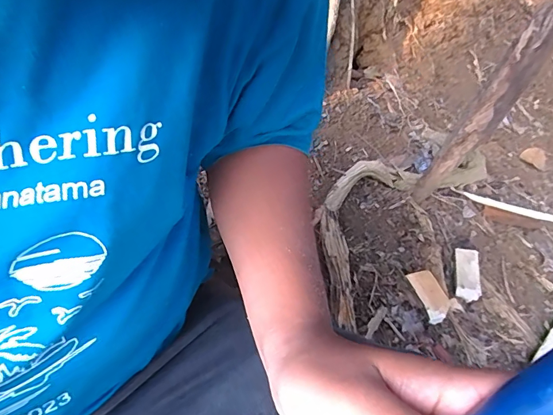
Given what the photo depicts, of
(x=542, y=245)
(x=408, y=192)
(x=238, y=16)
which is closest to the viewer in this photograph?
(x=238, y=16)

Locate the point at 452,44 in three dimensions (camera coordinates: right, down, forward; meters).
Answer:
(0.556, -0.517, 1.306)

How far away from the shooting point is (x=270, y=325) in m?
0.24

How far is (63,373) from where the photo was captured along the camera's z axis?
0.21 metres

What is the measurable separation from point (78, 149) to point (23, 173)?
0.03 meters

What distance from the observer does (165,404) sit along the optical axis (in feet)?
0.95

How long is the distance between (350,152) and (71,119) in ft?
2.49

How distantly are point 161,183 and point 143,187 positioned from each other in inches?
0.43

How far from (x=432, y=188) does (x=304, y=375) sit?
2.411ft

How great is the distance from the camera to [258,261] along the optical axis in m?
0.27

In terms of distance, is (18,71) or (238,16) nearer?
(18,71)

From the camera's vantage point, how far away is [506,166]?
1.11 meters

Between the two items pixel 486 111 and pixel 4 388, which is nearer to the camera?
pixel 4 388

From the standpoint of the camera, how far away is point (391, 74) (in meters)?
1.11

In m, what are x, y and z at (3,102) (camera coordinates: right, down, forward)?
(-0.111, -0.042, 0.153)

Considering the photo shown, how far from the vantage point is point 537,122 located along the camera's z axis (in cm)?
131.9

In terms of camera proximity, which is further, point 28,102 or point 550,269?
point 550,269

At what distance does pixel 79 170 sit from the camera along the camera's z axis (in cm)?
17.0

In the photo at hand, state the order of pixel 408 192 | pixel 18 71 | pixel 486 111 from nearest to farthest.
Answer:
1. pixel 18 71
2. pixel 486 111
3. pixel 408 192

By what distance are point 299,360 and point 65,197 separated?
0.446 feet

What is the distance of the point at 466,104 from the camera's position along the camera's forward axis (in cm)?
123.0

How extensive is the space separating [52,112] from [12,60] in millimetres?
25

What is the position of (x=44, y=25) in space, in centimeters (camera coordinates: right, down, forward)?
(-9.0, -7.1, 14.8)
